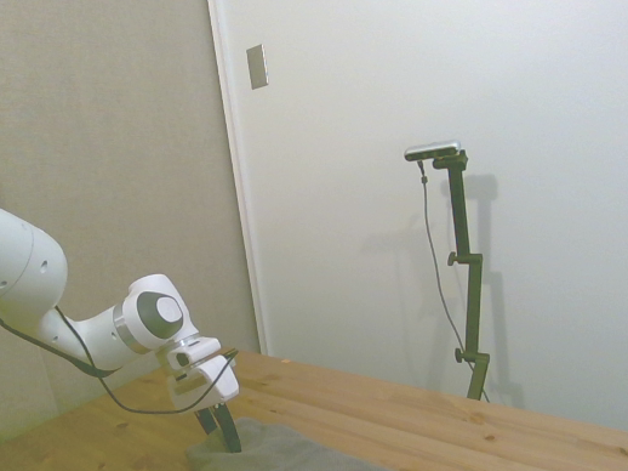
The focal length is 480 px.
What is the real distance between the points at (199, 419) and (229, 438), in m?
0.090
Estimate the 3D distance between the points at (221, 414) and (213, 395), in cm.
4.5
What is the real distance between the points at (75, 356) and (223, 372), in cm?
23.3
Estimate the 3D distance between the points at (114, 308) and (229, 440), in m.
0.296
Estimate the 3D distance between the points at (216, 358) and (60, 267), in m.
0.305
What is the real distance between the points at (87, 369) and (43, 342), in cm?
10.0
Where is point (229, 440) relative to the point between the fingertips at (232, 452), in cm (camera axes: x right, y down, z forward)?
-0.1, -3.2, -3.4
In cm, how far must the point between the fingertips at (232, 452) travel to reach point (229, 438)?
4.9
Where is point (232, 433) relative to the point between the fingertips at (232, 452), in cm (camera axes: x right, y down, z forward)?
0.3, -4.2, -3.2
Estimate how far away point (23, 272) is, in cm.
54.4
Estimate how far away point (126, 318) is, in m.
0.743
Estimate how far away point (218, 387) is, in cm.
77.8
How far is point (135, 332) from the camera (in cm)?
74.1
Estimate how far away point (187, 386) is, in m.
0.868
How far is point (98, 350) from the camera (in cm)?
75.8
